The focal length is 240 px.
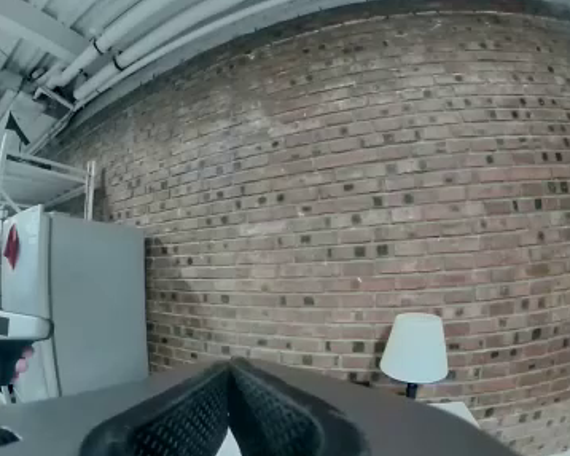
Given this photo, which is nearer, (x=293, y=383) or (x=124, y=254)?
(x=293, y=383)

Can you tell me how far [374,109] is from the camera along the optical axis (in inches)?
37.64

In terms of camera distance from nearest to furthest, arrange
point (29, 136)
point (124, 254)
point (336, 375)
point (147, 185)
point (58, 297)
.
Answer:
point (58, 297) < point (336, 375) < point (124, 254) < point (147, 185) < point (29, 136)

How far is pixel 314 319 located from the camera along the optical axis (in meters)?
0.911

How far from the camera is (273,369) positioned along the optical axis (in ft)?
0.321

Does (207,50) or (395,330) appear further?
(207,50)

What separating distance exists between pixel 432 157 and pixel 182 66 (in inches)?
57.63

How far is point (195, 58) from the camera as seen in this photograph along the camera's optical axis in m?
1.257

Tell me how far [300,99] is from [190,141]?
0.596 metres

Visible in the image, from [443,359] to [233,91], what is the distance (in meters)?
1.413

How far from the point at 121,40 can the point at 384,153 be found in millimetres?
1637

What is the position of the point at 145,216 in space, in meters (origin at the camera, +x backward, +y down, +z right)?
(-1.190, -0.073, -0.768)

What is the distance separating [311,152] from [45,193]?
1927mm

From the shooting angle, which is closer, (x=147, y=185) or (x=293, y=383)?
(x=293, y=383)

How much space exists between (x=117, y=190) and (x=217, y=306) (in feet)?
3.297

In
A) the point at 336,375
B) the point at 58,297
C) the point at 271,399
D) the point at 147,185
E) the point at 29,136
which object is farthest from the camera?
the point at 29,136

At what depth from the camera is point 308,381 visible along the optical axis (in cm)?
8.7

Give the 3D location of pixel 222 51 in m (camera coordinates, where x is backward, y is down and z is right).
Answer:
(-1.208, -1.041, -0.324)

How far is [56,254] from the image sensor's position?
623mm

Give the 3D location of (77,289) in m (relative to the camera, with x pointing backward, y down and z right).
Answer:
(-0.691, 0.237, -0.785)

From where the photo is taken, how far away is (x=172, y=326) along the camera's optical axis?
41.62 inches

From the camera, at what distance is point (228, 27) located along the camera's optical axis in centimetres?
117.8

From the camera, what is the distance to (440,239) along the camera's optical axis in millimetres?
841
